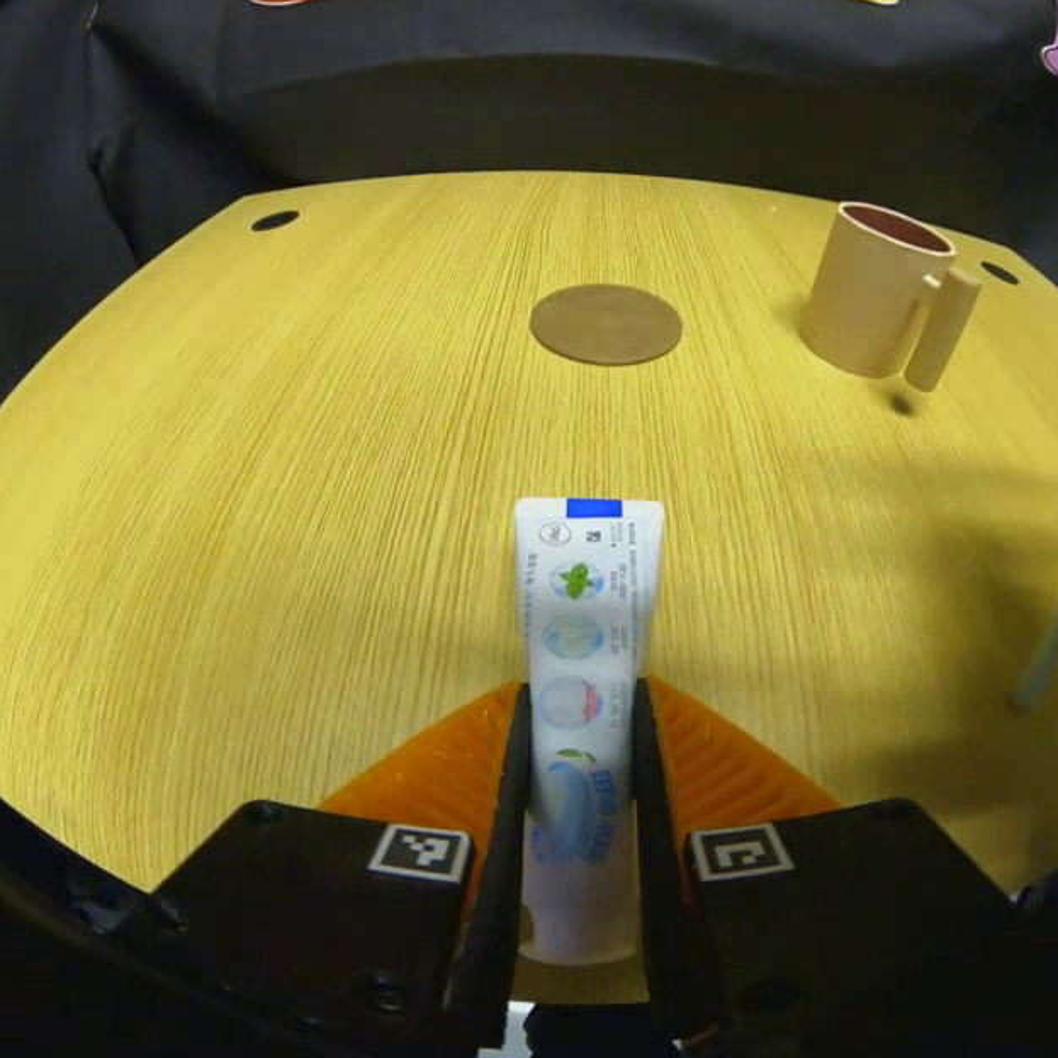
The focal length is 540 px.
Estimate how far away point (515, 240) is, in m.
0.383
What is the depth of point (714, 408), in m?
0.260
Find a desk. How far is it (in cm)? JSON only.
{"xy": [223, 529], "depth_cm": 19.8}
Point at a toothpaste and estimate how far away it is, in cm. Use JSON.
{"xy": [586, 647], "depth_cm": 12.8}
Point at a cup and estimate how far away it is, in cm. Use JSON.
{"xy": [878, 291], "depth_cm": 24.2}
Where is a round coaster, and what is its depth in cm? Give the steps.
Position in the image: (607, 321)
Opposite edges: (530, 325), (683, 325)
Size in the image = 683 − 530 = 153 px
True size ≈ 8.9 cm
Depth = focal length × true size / size in the image = 540 × 8.9 / 153 = 31.4 cm
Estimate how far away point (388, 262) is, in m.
0.356
